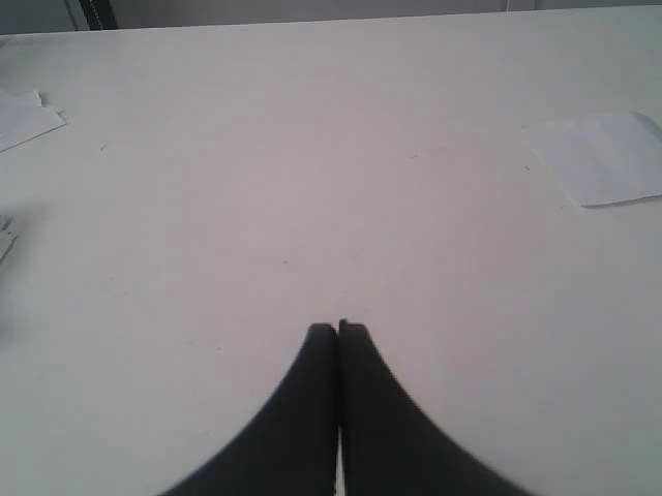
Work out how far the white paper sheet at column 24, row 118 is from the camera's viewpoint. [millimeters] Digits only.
513

